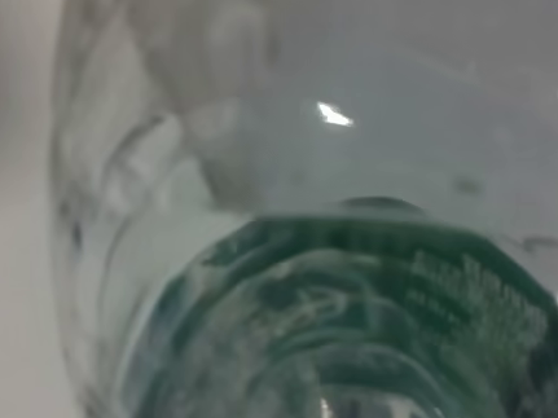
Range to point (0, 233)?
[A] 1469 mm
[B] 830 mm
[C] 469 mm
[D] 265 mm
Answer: [D]
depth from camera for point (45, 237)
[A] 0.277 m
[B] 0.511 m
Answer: [A]
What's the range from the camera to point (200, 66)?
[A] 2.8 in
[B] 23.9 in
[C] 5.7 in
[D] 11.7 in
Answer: [D]
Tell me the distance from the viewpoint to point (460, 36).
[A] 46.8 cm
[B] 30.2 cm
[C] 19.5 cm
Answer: [B]
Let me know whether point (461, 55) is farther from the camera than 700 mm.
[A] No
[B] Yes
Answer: [A]
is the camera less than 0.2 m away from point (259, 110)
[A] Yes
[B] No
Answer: [B]
